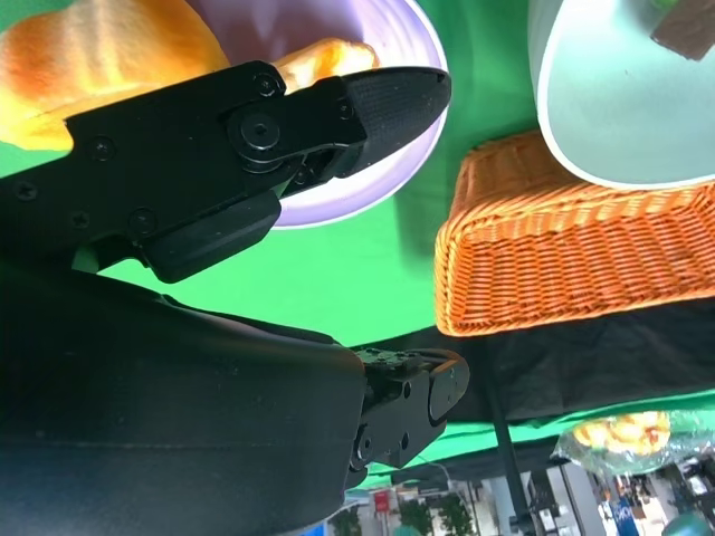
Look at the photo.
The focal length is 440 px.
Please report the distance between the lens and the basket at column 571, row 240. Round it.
Approx. 16 in
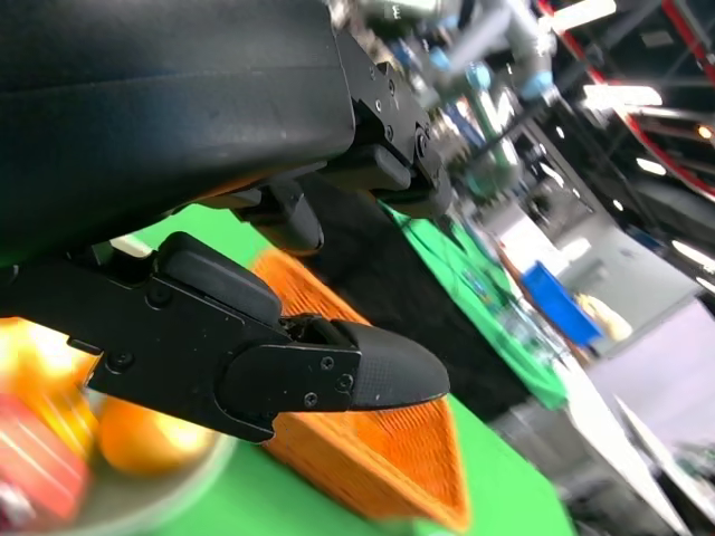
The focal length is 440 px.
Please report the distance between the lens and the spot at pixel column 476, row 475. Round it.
Approx. 26 in
